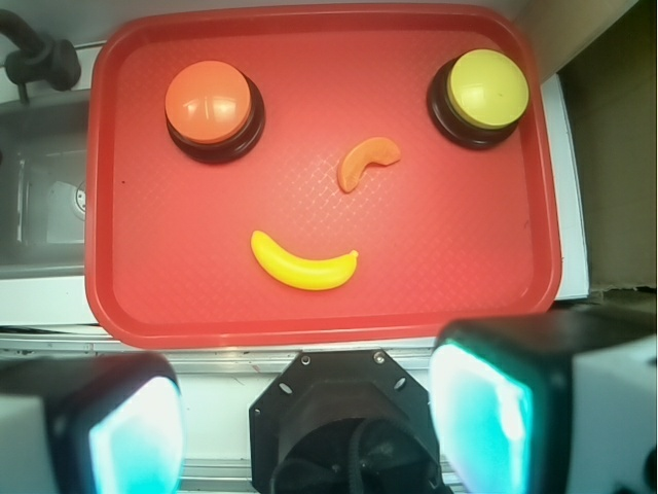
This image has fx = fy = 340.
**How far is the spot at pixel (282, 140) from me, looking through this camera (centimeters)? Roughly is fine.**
~30 cm

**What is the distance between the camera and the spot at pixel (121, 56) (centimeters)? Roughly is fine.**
~30 cm

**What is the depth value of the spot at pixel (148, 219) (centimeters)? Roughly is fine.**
~29 cm

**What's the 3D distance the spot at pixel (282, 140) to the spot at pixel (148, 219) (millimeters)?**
~137 mm

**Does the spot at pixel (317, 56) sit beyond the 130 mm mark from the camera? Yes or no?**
Yes

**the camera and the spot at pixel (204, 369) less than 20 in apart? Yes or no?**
Yes

